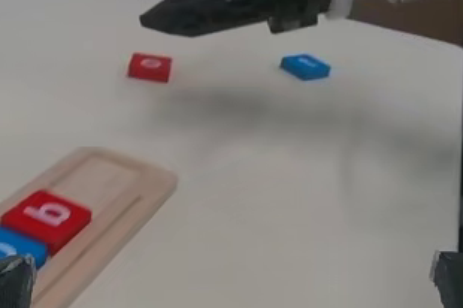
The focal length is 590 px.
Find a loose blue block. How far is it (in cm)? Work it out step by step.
Location: (305, 69)
Opposite edges: (280, 67), (329, 67)
Span in pixels = 329 - 280 = 49 px
Actual span ≈ 3.7 cm
Distance = focal length × actual span / span in pixels = 590 × 3.7 / 49 = 44.6 cm
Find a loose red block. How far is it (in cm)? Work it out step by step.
Location: (150, 69)
Opposite edges: (128, 65), (171, 70)
Span in pixels = √((171 - 128)² + (70 - 65)²) = 43 px
Actual span ≈ 3.0 cm
Distance = focal length × actual span / span in pixels = 590 × 3.0 / 43 = 41.2 cm
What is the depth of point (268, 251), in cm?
25.8
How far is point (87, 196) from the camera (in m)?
0.274
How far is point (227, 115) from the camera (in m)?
0.367
